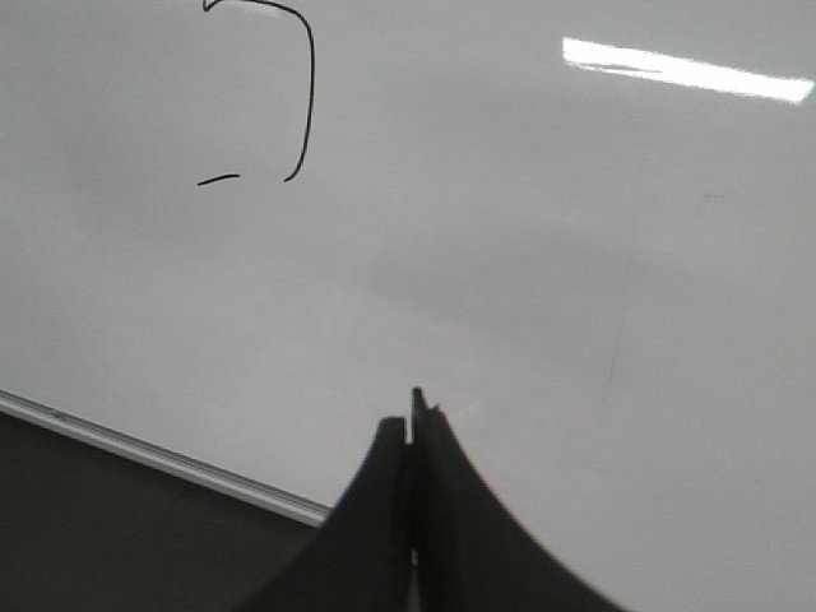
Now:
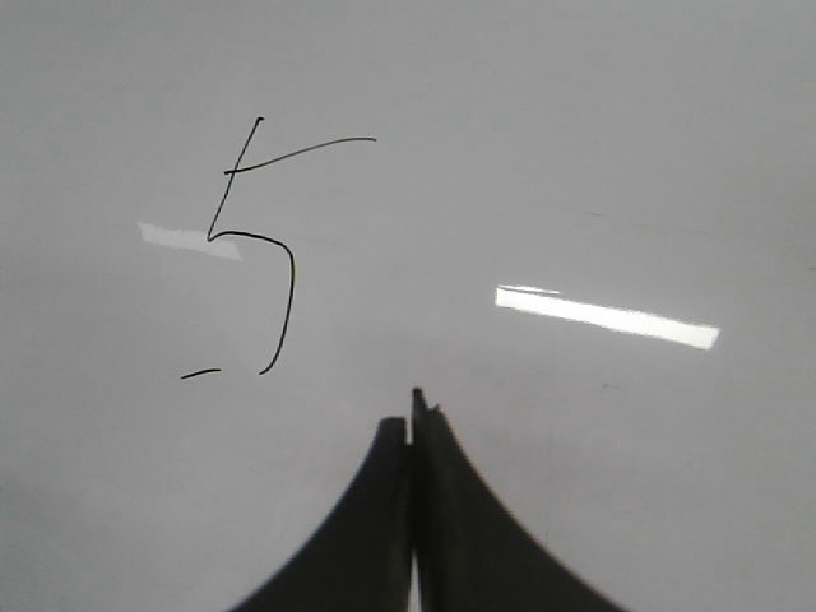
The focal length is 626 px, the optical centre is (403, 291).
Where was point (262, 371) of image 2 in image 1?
[287, 177]
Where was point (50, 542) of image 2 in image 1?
[94, 350]
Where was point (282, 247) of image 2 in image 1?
[297, 18]
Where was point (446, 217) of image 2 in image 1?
out of view
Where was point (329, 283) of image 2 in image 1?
[359, 65]
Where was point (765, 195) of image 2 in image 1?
out of view
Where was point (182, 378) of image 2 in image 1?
[198, 184]
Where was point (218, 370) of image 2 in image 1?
[237, 176]
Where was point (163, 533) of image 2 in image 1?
[204, 345]
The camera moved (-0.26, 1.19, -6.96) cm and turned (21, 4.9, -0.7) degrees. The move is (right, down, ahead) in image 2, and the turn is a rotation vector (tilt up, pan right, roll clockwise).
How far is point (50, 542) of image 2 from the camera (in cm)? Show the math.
Match in image 1: (94, 350)
Lens distortion: small
Without the rotation = (94, 350) rotated by (-21, -4.9, 0.7) degrees = (-19, 607)
Parallax in x = -19 − 50 = -69 px
Pixels from centre = -19 − 403 = -422 px
Depth = (focal length × move right − pixels from centre × move ahead) / parallax = (626 × (-0.26) − (-422) × (-6.96)) / (-69) = (-162.76 − 2937.12) / (-69) = -3099.88 / (-69) = 44.9 cm
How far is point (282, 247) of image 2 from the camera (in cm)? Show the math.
Match in image 1: (297, 18)
Lens distortion: small
Without the rotation = (297, 18) rotated by (-21, -4.9, 0.7) degrees = (254, 259)
Parallax in x = 254 − 282 = -28 px
Pixels from centre = 254 − 403 = -149 px
Depth = (focal length × move right − pixels from centre × move ahead) / parallax = (626 × (-0.26) − (-149) × (-6.96)) / (-28) = (-162.76 − 1037.04) / (-28) = -1199.8 / (-28) = 42.9 cm
